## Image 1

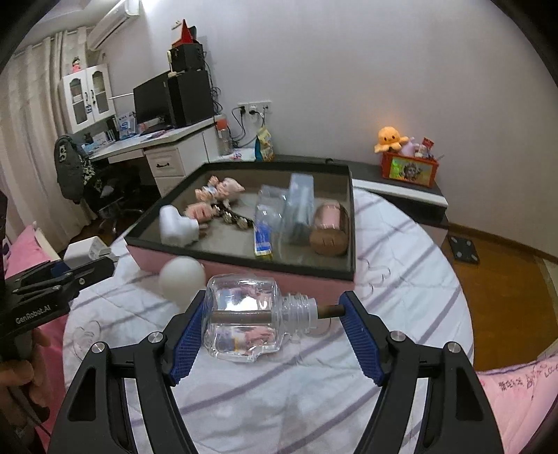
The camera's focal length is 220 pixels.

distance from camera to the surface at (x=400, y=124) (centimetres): 100
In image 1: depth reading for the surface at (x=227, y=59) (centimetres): 105
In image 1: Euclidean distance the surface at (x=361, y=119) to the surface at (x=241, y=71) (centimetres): 85
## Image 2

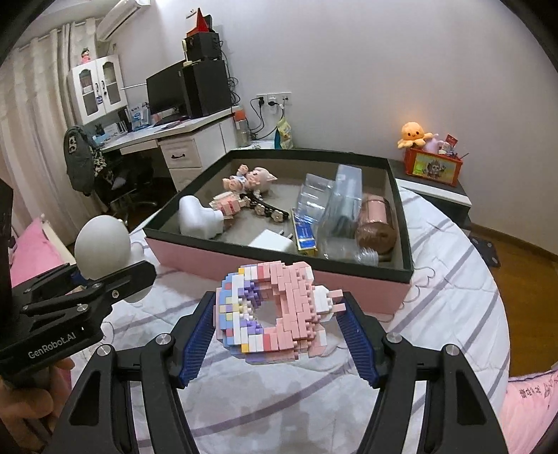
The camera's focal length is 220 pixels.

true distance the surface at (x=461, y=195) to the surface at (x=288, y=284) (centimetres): 123
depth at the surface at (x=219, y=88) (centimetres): 117
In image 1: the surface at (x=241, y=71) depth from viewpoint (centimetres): 110
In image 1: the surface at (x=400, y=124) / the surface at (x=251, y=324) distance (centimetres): 140
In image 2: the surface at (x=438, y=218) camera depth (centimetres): 26
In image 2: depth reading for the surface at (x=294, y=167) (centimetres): 36
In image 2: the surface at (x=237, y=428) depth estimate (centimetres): 11
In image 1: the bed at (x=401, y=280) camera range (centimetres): 21
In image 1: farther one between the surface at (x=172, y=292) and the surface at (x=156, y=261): surface at (x=156, y=261)
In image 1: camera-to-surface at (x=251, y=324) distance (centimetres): 10
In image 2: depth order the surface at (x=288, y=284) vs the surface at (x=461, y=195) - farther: surface at (x=461, y=195)
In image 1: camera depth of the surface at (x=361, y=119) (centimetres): 108
